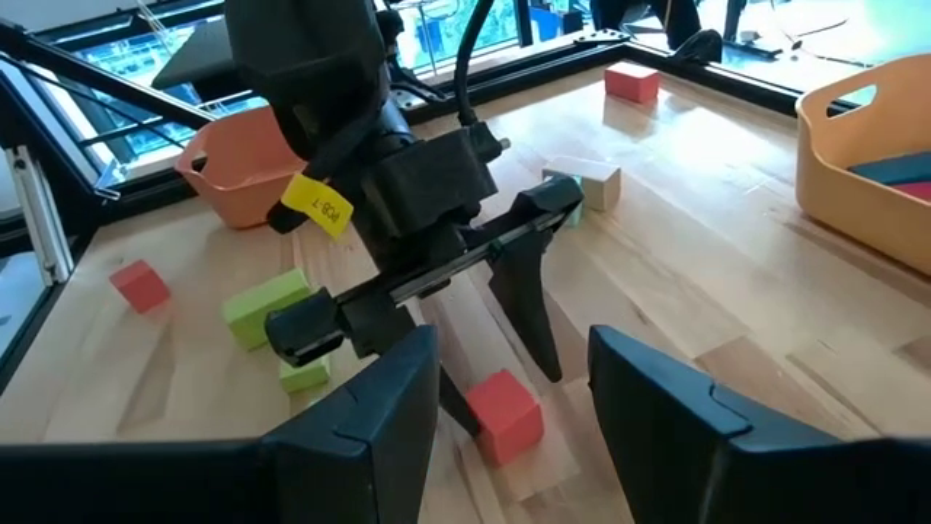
### If this photo were flipped left to right, would the red bar-shaped block at pixel column 632, row 80 appear to the left or right of the light green bar block at pixel column 269, row 297?
left

### If a gradient fades the image to black at its bottom edge, which of the light green bar block at pixel column 269, row 297 or the red bar-shaped block at pixel column 632, row 80 would be dimmed more?
the light green bar block

### Someone named the side of the red bar-shaped block at pixel column 632, row 80 that the light green bar block at pixel column 269, row 297 is on and got it right. Which side did they name, left or right?
left

